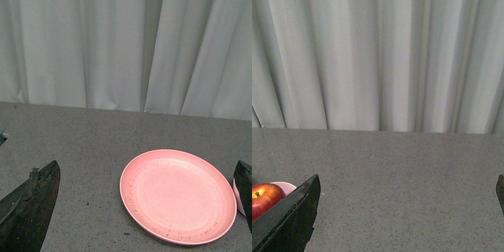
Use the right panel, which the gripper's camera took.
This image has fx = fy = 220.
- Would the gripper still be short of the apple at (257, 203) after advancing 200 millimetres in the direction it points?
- No.
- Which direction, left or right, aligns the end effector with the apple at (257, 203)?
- Hmm, left.
